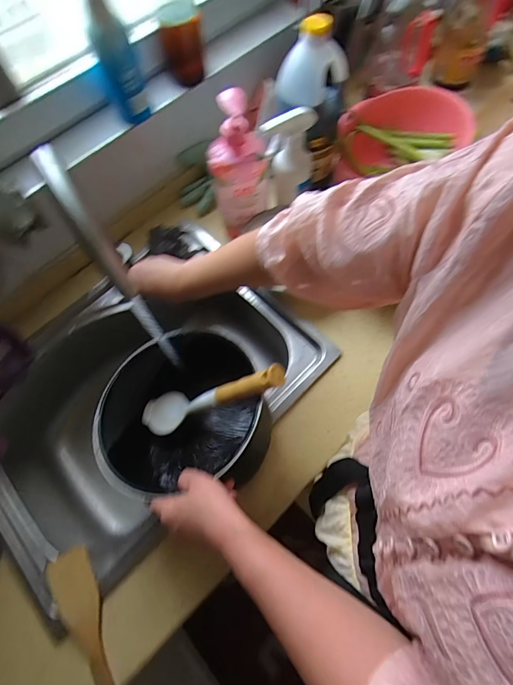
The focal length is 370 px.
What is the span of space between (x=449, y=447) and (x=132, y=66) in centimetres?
62.9

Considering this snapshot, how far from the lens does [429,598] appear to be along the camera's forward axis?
0.220m

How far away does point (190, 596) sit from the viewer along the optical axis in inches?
20.57

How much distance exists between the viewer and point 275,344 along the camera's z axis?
32.17 inches

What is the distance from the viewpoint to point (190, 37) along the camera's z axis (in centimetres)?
54.7

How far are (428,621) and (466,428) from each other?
0.114m

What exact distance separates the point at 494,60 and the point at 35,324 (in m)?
1.156

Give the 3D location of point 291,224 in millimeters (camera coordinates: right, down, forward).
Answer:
(33, -112, 344)

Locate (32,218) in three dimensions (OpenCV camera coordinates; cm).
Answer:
(-34.8, -19.3, 56.5)

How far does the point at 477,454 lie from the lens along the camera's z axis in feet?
0.704

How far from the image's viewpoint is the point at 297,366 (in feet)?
2.122

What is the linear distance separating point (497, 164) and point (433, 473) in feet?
0.616

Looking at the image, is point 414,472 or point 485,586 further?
point 414,472

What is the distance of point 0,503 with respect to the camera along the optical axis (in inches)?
22.19

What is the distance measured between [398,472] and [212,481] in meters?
0.227

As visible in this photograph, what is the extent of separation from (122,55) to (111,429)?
561 millimetres

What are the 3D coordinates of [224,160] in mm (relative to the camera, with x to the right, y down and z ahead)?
(-51, -289, 573)

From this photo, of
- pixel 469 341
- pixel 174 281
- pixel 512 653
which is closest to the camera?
pixel 512 653

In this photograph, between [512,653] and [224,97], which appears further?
[224,97]

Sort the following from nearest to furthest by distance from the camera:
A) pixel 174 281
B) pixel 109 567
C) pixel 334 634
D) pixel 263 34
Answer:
pixel 334 634, pixel 174 281, pixel 109 567, pixel 263 34

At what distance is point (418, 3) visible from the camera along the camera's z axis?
61.5cm

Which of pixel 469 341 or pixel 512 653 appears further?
pixel 469 341

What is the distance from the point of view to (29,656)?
54.5 cm
